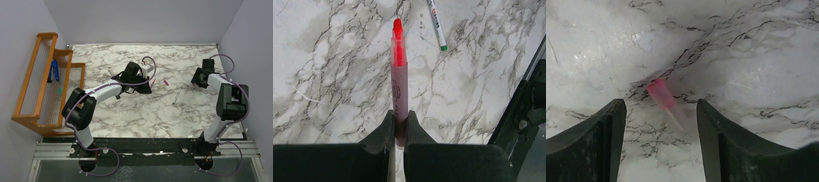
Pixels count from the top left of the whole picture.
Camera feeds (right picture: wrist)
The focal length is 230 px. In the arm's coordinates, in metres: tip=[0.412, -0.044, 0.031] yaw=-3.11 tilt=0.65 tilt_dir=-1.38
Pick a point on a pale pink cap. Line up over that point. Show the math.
Pale pink cap: pixel (662, 96)
Where the gripper would land: (663, 97)
Gap right in the picture ≈ 0.000 m
Gap up in the picture ≈ 0.000 m
Picture right, in the arm's axes = (cos(yaw), sin(yaw)) = (cos(-3.11), sin(-3.11)) = (-1.000, -0.032)
Picture up, in the arm's axes = (-sin(yaw), cos(yaw)) = (0.032, -1.000)
Move = gap right * picture right + gap up * picture up = 0.000 * (-1.000, -0.032) + 0.000 * (0.032, -1.000) = (0.000, 0.000) m
Target = tip + move = (0.412, -0.044) + (0.000, 0.000) = (0.412, -0.044) m
Length of the move = sqrt(0.000^2 + 0.000^2) = 0.000 m
Already lined up (within 0.02 m)? 0.000 < 0.02, so yes
